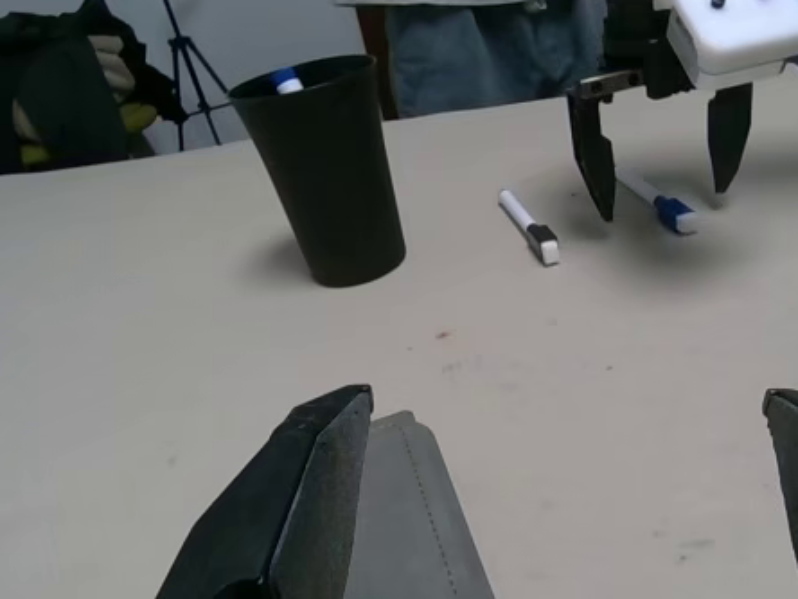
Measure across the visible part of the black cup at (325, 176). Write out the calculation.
Real size ~ 13.4 cm
Opposite edges: (298, 65), (353, 285)
Size in the image = sqrt((353 - 298)**2 + (285 - 65)**2) = 227 px
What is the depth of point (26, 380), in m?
0.389
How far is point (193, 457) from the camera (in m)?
0.302
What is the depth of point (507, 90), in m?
0.806
